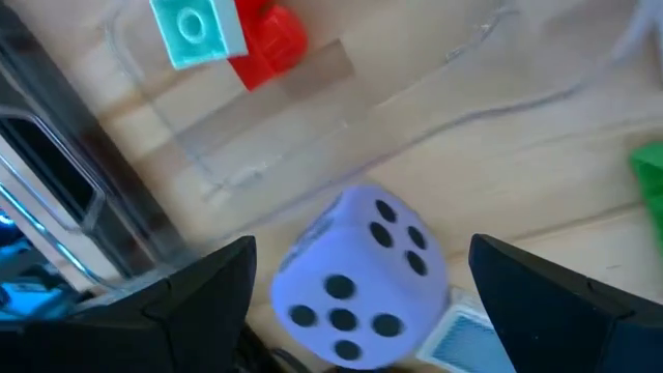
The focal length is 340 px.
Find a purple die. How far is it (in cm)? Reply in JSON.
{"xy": [357, 280], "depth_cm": 16.6}
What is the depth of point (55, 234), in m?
0.318
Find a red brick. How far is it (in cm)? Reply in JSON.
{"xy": [269, 52], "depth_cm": 17.5}
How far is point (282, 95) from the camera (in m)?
0.219
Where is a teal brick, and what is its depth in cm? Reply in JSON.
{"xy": [195, 29], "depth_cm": 15.9}
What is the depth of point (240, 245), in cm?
9.7
